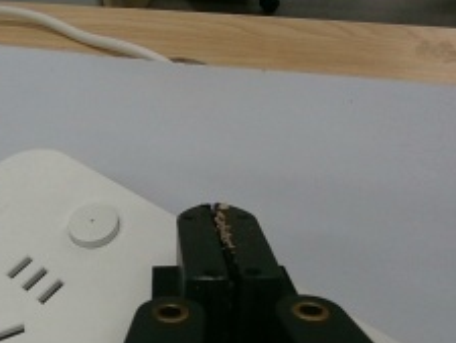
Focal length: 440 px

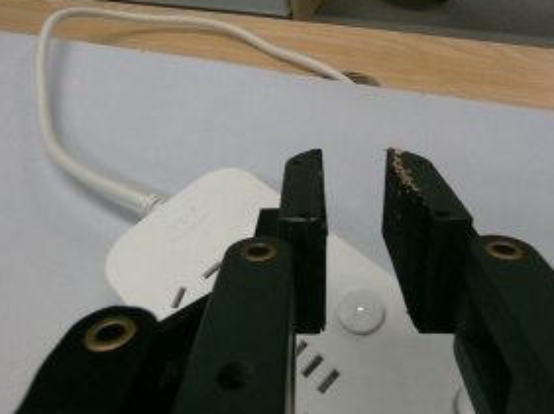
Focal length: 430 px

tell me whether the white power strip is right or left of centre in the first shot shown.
left

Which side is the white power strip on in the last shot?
right

